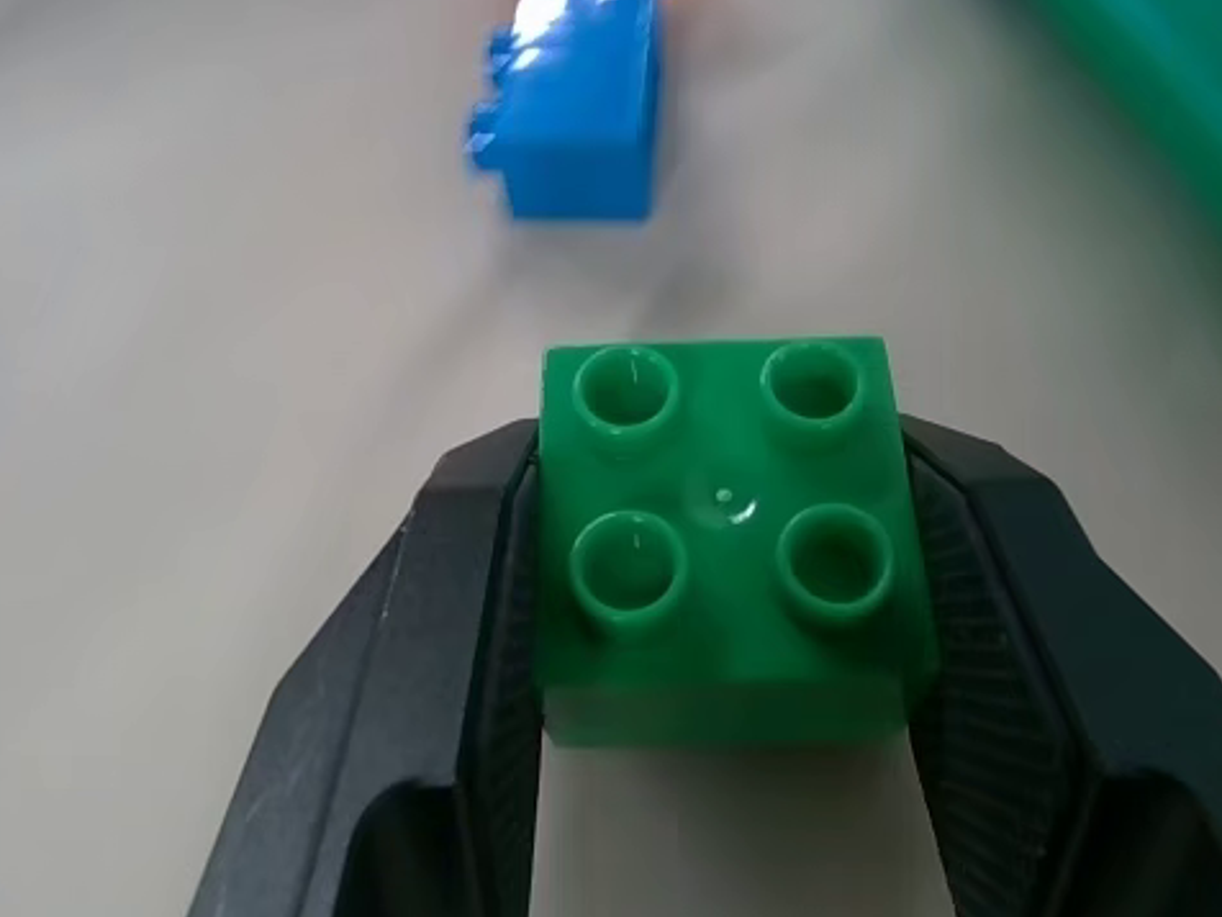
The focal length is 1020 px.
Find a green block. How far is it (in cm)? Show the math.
Position in the image: (730, 540)
Opposite edges: (728, 342), (738, 743)
Size in pixels = √((738 − 728)² + (743 − 342)²) = 401 px
Real size ≈ 3.4 cm
Depth = focal length × real size ÷ size in pixels = 1020 × 3.4 ÷ 401 = 8.6 cm
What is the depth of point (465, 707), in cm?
6.1
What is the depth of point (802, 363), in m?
0.088
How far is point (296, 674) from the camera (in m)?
0.064
